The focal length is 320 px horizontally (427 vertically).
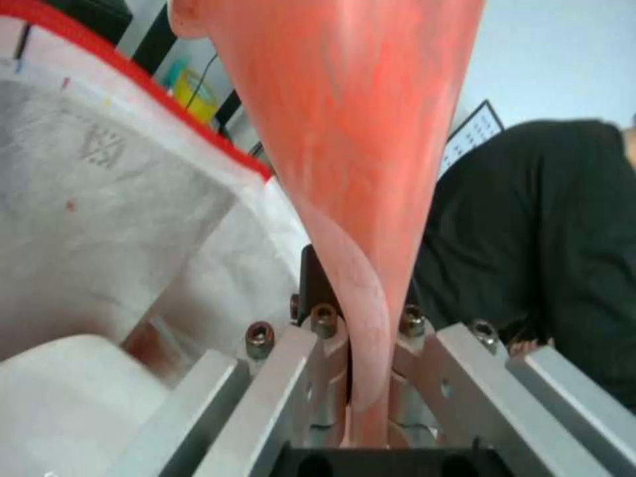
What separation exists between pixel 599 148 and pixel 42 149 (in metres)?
0.829

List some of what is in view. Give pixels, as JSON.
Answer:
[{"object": "cup", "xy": [351, 152]}]

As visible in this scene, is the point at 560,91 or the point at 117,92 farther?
the point at 560,91

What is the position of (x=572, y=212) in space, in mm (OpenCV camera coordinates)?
(492, -38, 614)

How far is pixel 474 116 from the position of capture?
198.4cm

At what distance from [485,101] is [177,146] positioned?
2.215 m

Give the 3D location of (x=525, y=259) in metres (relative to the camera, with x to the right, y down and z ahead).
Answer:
(0.438, 0.033, 0.676)

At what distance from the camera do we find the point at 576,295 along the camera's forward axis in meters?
0.587

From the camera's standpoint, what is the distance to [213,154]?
0.721 ft

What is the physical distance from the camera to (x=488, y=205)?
711 mm

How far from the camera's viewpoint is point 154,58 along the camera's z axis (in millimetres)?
796

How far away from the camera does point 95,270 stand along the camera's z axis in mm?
257

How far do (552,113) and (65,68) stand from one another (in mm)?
2457

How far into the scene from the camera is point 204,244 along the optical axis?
0.867ft

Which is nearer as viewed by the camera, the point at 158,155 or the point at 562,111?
the point at 158,155

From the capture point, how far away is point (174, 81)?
909mm

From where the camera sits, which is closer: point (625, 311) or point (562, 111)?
point (625, 311)

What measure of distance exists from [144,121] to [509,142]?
0.777 m
